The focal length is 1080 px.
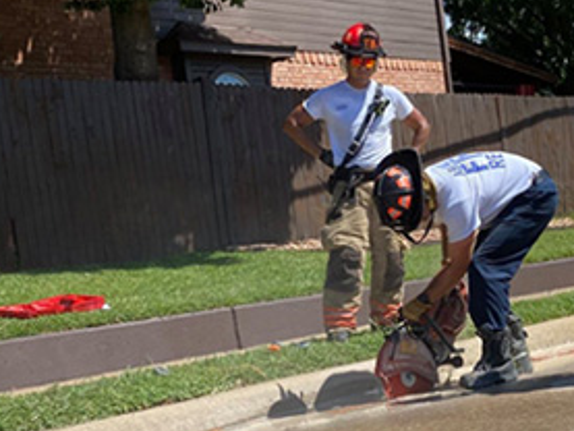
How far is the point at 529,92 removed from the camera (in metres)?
29.2

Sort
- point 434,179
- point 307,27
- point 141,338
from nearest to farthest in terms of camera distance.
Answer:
1. point 434,179
2. point 141,338
3. point 307,27

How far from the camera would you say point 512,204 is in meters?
6.06

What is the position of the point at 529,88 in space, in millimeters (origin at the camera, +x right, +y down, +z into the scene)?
(6724, -3555, 29549)

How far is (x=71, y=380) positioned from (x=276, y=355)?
3.97 feet

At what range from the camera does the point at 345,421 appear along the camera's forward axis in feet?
17.7

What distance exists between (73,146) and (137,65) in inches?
83.9

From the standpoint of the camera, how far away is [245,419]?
19.2 ft

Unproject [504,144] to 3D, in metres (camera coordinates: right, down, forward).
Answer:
(3.53, -1.17, 17.30)

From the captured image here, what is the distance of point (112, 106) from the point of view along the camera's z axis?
12.4 metres

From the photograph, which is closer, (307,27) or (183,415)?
(183,415)

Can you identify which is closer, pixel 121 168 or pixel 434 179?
pixel 434 179

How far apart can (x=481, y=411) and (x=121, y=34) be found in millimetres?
9715

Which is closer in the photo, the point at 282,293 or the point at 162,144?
the point at 282,293

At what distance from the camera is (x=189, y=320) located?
728cm

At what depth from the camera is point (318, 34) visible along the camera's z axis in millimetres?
20440

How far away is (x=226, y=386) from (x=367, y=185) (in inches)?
74.8

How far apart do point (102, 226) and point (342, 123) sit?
5470mm

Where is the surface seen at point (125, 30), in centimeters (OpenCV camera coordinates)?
(-197, -229, 1377)

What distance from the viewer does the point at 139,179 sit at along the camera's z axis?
12510mm

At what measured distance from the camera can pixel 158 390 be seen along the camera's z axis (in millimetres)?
5826

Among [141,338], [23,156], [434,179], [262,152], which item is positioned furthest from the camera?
[262,152]

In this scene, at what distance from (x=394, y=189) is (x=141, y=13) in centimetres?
895
